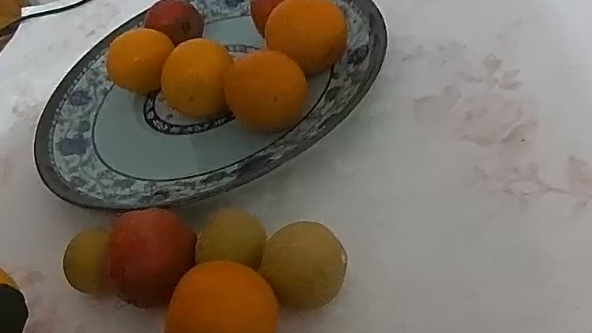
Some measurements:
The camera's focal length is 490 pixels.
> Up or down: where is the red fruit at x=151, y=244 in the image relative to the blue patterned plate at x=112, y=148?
Down.
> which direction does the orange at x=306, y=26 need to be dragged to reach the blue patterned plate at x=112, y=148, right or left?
Left.
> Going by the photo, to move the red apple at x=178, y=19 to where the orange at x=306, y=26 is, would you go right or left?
Right.
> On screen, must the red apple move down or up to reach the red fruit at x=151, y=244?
Down.
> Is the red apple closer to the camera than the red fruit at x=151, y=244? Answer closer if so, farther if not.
Farther.
